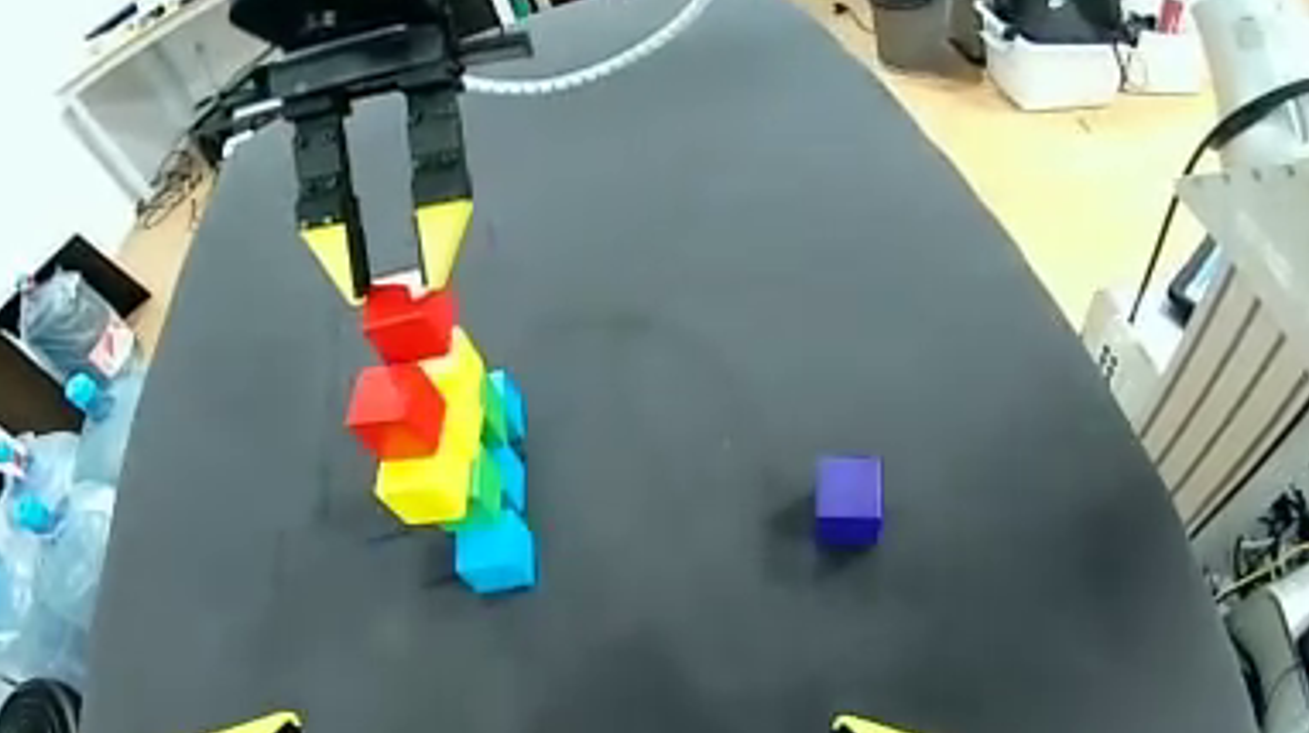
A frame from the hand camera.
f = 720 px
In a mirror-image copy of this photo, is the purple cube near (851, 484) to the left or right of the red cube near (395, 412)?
Left.

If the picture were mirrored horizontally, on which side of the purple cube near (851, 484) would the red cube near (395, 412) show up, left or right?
Right.

